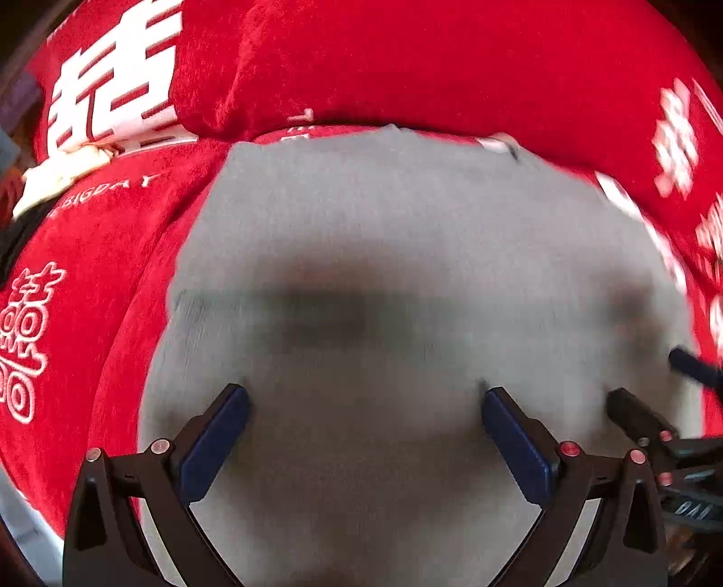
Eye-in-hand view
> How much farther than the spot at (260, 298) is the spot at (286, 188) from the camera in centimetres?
around 4.1 centimetres
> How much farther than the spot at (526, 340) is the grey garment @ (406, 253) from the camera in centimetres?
around 2.4 centimetres
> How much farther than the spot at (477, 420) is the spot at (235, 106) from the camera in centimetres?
around 13.4 centimetres
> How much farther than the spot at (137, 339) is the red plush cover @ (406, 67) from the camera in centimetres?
around 6.4 centimetres
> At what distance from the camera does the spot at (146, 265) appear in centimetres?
around 18.3 centimetres
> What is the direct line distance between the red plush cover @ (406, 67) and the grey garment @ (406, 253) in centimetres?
around 21.6 centimetres
